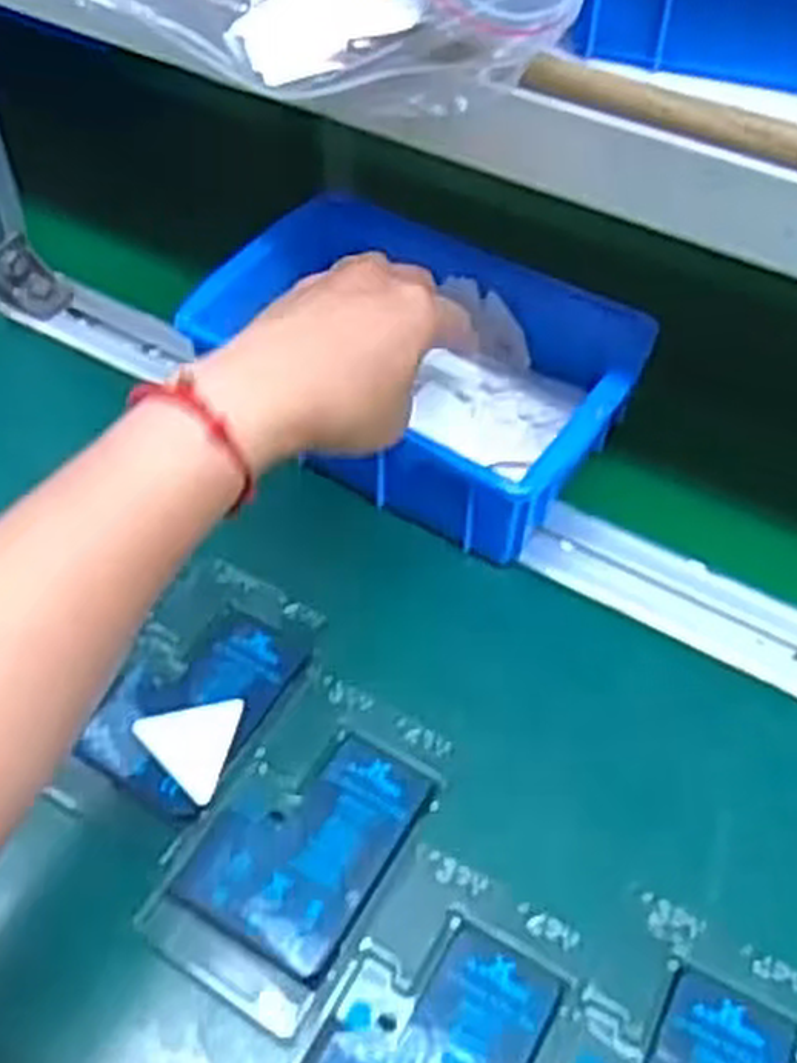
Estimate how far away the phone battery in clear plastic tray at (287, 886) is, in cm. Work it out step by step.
Edges: (360, 737), (210, 991)
True size ≈ 11.4 cm
Size in pixels = √((360 - 210)² + (991 - 737)²) = 295 px
Focal length ≈ 1190 px
Distance from the camera = focal length · true size / size in pixels = 1190 · 11.4 / 295 = 46.0 cm
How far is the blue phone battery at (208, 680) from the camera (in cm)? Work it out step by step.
Edges: (308, 624), (166, 815)
True size ≈ 10.1 cm
Size in pixels = √((308 - 166)² + (815 - 624)²) = 238 px
Distance from the camera = focal length · true size / size in pixels = 1190 · 10.1 / 238 = 50.5 cm
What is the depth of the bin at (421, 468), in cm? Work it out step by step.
Edges: (227, 259), (596, 450)
True size ≈ 20.5 cm
Size in pixels = √((596 - 227)² + (450 - 259)²) = 416 px
Distance from the camera = focal length · true size / size in pixels = 1190 · 20.5 / 416 = 58.6 cm
